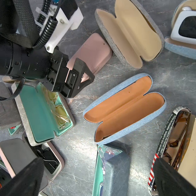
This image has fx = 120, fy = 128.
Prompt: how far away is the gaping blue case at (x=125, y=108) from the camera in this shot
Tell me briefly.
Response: Estimated at 26.9 centimetres.

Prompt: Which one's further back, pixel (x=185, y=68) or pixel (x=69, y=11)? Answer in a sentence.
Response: The more distant is pixel (x=185, y=68).

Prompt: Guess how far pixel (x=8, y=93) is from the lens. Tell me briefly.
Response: Around 39.2 centimetres.

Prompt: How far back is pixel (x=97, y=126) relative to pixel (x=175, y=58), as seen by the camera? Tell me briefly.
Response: 5.3 centimetres.

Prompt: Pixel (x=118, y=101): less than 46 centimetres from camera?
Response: yes

